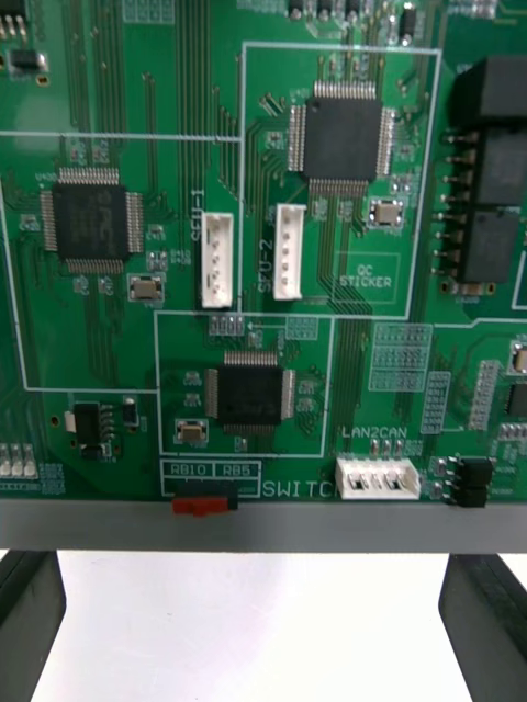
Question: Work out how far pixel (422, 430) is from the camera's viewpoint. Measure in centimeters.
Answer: 7.0 cm

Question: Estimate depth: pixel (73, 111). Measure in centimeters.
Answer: 5.5 cm

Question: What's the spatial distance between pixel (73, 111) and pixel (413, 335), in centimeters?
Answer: 5.6 cm

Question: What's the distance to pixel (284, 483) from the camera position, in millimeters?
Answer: 72 mm

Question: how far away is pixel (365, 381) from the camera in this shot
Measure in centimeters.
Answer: 6.7 cm

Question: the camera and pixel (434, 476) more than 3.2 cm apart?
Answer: yes

